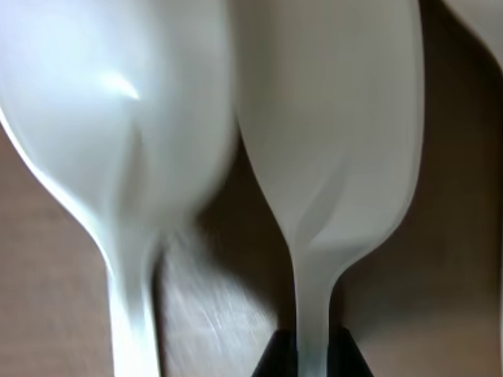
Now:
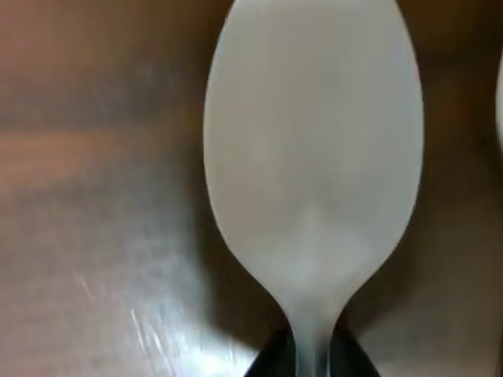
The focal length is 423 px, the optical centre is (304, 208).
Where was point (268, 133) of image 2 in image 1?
out of view
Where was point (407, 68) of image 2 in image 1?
out of view
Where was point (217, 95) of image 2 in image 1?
out of view
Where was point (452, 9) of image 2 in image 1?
out of view
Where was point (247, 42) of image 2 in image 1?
out of view
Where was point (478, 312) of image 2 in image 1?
out of view
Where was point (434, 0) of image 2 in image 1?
out of view
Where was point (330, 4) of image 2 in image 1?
out of view
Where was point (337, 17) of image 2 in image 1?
out of view
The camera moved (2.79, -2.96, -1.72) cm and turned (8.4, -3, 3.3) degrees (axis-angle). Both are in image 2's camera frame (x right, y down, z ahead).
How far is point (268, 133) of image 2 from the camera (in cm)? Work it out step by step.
Same point in image 1: out of view, so can't triangulate
Estimated depth ≈ 7.7 cm
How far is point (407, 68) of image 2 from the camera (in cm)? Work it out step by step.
Same point in image 1: out of view, so can't triangulate
Estimated depth ≈ 7.4 cm
